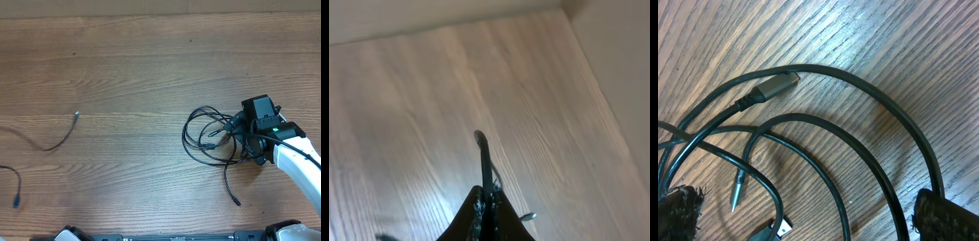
Can you tell how far the grey plug at pixel (776,84) is from the camera? Roughly is fine. Don't use digits.
Answer:
thirteen centimetres
Can you tell how far the point at (909,162) is from the camera? Roughly is fine. Don't use digits.
Answer:
fourteen centimetres
Can you tell how far the point at (761,13) is from the camera? Roughly is fine. Don't use digits.
Answer:
fourteen centimetres
Can you tell how far the point at (711,201) is from the camera? Roughly is fine. Don't use digits.
Answer:
eighteen centimetres
Can you tell how far the point at (737,68) is from the camera? Roughly is fine. Don't use digits.
Answer:
fifteen centimetres
Can you tell how far the point at (792,116) is from the camera? Roughly is fine. Don't use digits.
Answer:
fifteen centimetres
I want to know how far the point at (790,39) is from the camera. Roughly is fine. Don't use digits.
Answer:
fourteen centimetres
